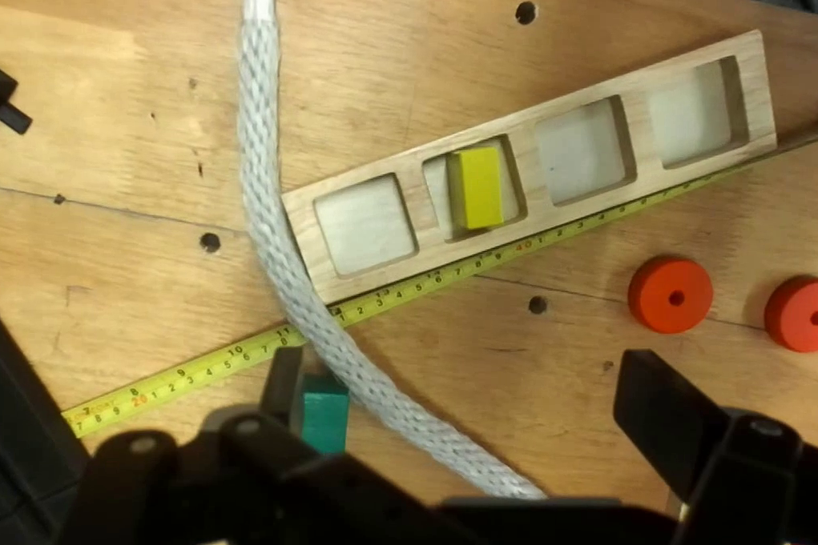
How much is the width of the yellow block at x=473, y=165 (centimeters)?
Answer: 2.1 cm
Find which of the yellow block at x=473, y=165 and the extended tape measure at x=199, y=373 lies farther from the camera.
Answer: the extended tape measure
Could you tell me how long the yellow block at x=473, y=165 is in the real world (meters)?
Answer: 0.032 m
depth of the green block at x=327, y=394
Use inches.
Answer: 10.3 in
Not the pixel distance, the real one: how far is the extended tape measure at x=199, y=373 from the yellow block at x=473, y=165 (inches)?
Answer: 6.2 in
